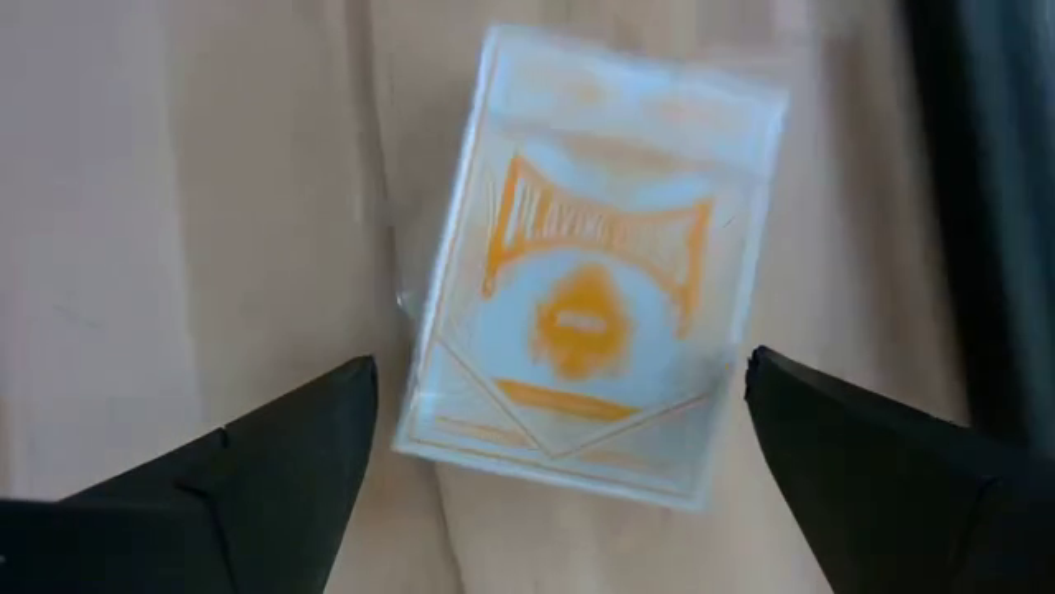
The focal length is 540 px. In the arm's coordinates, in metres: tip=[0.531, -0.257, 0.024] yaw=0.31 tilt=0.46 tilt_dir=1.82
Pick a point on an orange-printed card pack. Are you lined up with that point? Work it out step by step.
Orange-printed card pack: pixel (592, 350)
Spot straight below the gripper: (576, 386)
Gap right in the image ≈ 0.003 m
Gap up in the image ≈ 0.007 m
Image right, in the arm's axes = (cos(yaw), sin(yaw)) = (cos(0.31), sin(0.31)) = (0.952, 0.305)
Image up, in the arm's axes = (-sin(yaw), cos(yaw)) = (-0.305, 0.952)
Move = gap right × image right + gap up × image up = 0.003 × (0.952, 0.305) + 0.007 × (-0.305, 0.952) = (0.001, 0.008) m
New position = tip + move = (0.531, -0.257) + (0.001, 0.008) = (0.532, -0.249) m
Distance to move = √(0.001² + 0.008²) = 0.008 m
Lined up (within 0.02 m)? 0.008 < 0.02, so yes
